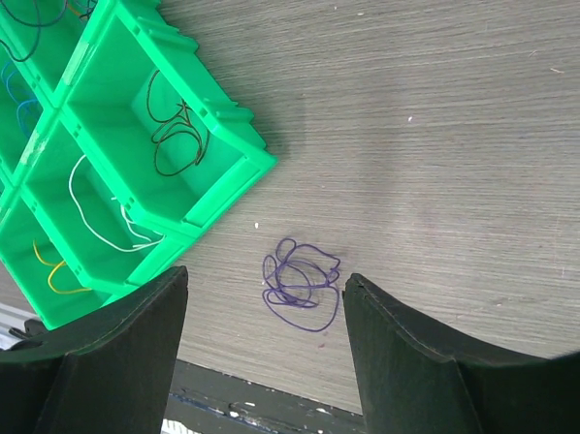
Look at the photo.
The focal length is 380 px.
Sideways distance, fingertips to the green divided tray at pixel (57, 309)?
270mm to the left
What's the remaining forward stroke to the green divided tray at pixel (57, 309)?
149mm
